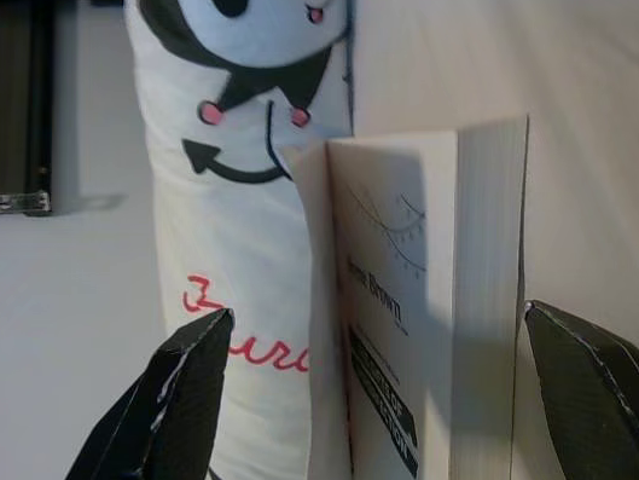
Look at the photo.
- Compute the depth of the surface at [105, 208] in camera coordinates. Report lengths in cm.
- ~93.0 centimeters
- how far the surface at [3, 198] from the surface at [335, 179]
Report lengths in cm.
- ~93.5 centimeters
- Of the surface at [170, 81] and the surface at [3, 198], which one is farther from the camera?
- the surface at [3, 198]
- Compare the depth of the surface at [408, 269] and the surface at [573, 58]; which is closer to the camera?
- the surface at [573, 58]
- What's the distance to the surface at [577, 90] from the camera position (cm)?
- ~9.0 centimeters
- Please give distance of the surface at [408, 269] from the surface at [577, 90]. Report lengths in cm.
- ~6.1 centimeters
- Camera-to-surface at [335, 179] range (cm)?
- ~22.4 centimeters
- In three-dimensional space, how far apart are the surface at [170, 81] and the surface at [573, 58] (cm)?
- ~18.0 centimeters
